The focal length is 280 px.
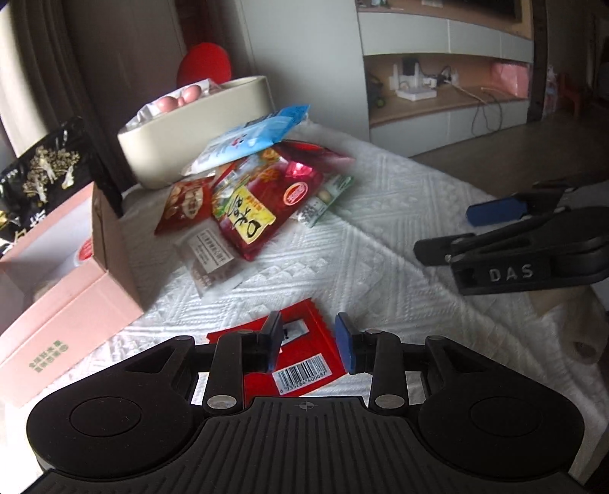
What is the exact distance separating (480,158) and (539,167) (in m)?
0.412

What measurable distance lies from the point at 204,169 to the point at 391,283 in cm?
23.2

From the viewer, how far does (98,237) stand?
0.187 m

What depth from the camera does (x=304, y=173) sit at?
0.237m

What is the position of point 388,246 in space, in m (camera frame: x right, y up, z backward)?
(0.063, 0.004, -0.212)

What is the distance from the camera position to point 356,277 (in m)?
0.195

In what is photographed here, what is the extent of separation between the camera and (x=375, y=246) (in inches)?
8.44

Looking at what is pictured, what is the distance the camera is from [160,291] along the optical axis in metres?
0.217

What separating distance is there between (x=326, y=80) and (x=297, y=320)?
3.368 ft

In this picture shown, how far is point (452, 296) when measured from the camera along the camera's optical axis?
0.168 m

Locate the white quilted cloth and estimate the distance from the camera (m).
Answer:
(381, 236), 0.221 m

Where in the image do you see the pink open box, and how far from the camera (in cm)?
(64, 289), 14.5 cm

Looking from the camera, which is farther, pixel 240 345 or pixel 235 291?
pixel 235 291

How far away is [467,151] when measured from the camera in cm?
135.9

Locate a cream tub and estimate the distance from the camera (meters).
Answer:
(198, 125), 0.340 meters

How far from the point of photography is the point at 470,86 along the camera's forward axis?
1.517 meters

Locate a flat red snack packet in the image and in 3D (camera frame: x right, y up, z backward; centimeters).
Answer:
(305, 365), at (0.0, -6.5, -15.3)

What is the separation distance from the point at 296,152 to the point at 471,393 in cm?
26.1

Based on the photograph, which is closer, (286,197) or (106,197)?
(286,197)

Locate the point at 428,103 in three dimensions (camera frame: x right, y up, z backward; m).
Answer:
(0.667, 0.800, -1.292)

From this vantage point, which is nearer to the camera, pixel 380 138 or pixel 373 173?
pixel 373 173
